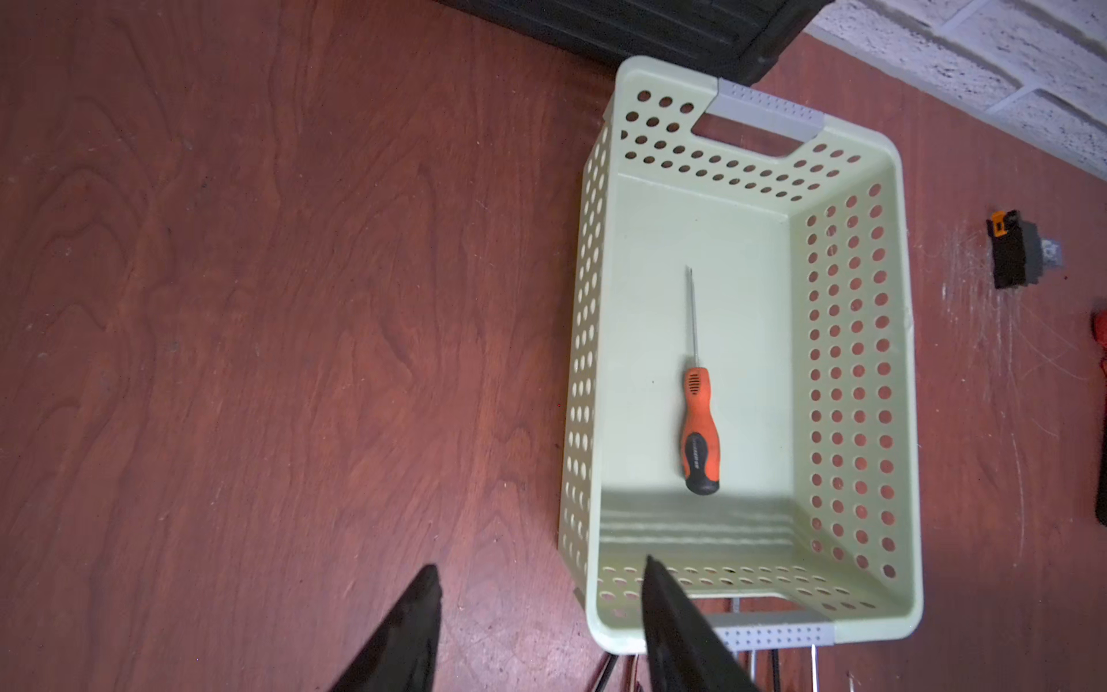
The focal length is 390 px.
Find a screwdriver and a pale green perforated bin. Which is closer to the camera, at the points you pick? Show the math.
Screwdriver: pixel (701, 436), depth ~ 27.1 cm
Pale green perforated bin: pixel (790, 232), depth ~ 33.0 cm
Compare the depths: 27.1 < 33.0
Closer to the camera: screwdriver
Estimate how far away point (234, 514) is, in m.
0.220
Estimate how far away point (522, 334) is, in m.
0.271
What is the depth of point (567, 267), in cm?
28.3
